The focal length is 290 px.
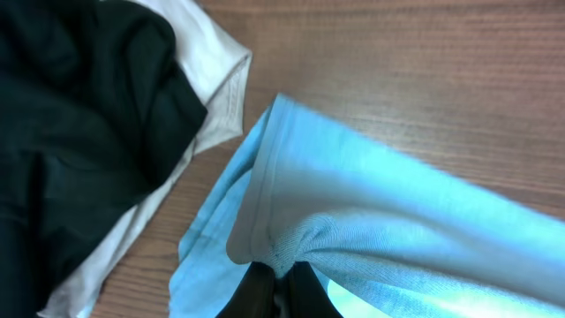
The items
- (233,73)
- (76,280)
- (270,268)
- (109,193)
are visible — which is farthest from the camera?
(233,73)

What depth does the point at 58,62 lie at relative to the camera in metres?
0.133

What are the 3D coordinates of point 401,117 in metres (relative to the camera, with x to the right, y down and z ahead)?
(0.100, -0.036, 0.244)

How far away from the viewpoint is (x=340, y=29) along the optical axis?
0.803ft

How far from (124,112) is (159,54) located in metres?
0.038

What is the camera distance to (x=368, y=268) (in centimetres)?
19.2

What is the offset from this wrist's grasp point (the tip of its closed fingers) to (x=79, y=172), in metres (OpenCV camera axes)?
(-0.094, -0.028, 0.037)

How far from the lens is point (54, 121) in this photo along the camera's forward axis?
0.126 metres

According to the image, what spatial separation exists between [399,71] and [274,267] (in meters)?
0.220

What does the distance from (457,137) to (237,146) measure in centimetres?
18.8

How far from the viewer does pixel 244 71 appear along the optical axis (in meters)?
0.240

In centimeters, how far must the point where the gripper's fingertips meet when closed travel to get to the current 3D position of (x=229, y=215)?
15.5

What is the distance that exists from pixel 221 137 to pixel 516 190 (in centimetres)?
25.5

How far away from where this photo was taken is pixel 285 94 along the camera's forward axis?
0.247 metres

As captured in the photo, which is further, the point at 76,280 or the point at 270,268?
the point at 76,280

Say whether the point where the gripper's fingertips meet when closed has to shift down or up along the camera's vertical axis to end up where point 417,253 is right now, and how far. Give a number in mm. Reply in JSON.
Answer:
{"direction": "down", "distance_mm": 32}

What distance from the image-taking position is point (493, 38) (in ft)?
0.788

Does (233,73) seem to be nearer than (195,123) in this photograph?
No

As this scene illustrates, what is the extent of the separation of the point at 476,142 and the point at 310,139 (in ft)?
0.466

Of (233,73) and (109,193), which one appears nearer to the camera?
(109,193)

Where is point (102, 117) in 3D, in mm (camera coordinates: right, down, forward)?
(-88, -20, 138)

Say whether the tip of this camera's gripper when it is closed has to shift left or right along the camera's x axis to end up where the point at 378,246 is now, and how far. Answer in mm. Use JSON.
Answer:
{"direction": "right", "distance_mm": 67}

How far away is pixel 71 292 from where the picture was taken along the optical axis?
17.3 cm

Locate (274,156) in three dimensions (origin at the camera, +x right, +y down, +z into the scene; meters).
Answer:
(-0.007, -0.002, 0.228)

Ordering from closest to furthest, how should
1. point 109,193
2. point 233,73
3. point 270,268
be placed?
point 270,268 → point 109,193 → point 233,73

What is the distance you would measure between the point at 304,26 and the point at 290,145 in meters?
0.104

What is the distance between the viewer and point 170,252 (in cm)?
25.1
